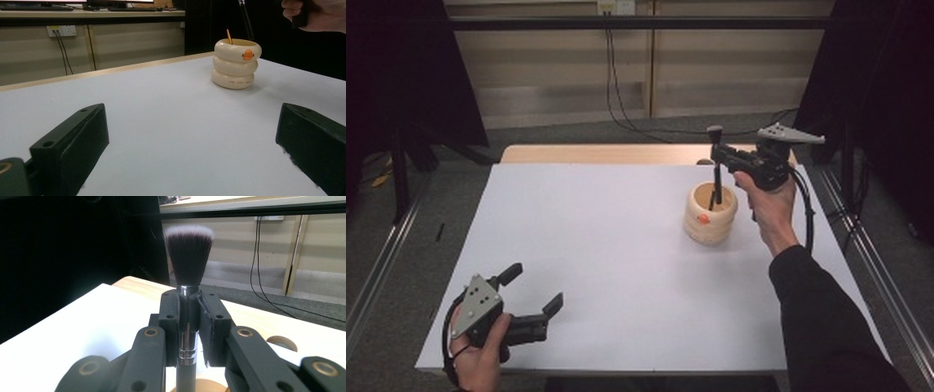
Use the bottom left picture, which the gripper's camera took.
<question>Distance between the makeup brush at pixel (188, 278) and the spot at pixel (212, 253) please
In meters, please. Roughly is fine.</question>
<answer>About 1.52 metres</answer>
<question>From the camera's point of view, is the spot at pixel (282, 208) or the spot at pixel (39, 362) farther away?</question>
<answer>The spot at pixel (282, 208)</answer>
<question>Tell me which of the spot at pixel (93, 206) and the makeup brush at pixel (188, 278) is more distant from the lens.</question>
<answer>The spot at pixel (93, 206)</answer>
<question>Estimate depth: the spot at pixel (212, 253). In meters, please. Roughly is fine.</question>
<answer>About 1.52 metres</answer>
